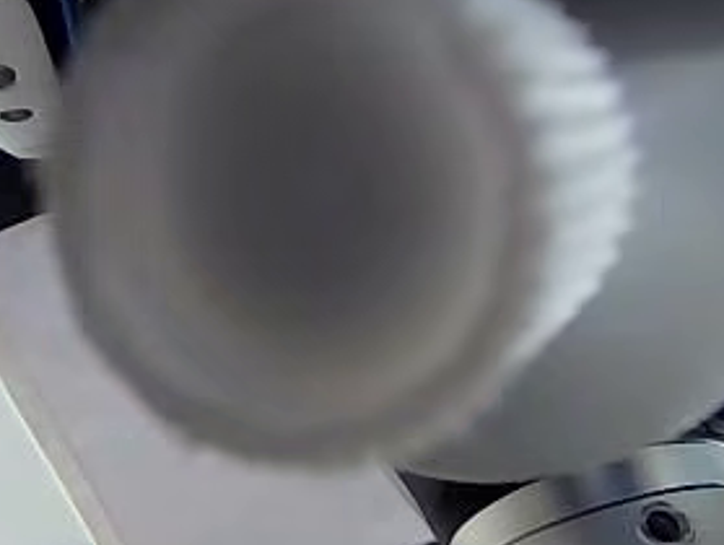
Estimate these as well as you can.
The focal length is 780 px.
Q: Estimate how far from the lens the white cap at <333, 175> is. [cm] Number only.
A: 6.6
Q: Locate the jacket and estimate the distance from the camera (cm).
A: Can't see any jacket.
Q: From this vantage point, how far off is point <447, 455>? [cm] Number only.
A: 8.7
